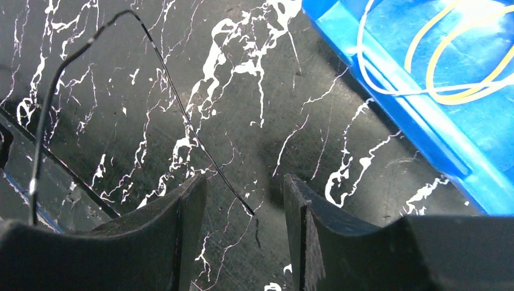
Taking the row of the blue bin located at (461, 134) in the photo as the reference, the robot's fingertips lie below it.
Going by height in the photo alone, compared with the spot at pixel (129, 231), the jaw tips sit higher.
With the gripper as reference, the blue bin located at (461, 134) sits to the right.
